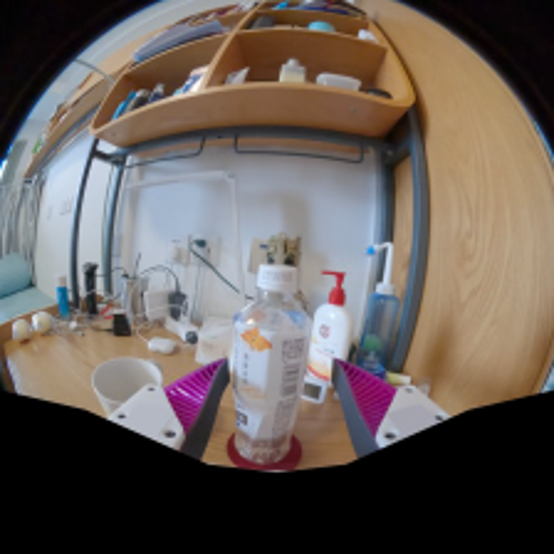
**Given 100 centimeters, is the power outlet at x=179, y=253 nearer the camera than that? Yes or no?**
Yes.

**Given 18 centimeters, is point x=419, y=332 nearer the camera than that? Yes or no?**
No.

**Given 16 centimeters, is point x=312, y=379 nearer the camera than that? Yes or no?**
No.

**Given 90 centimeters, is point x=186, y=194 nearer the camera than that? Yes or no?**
Yes.

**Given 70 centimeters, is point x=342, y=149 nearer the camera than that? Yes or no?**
Yes.

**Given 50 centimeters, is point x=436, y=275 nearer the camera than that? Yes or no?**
Yes.

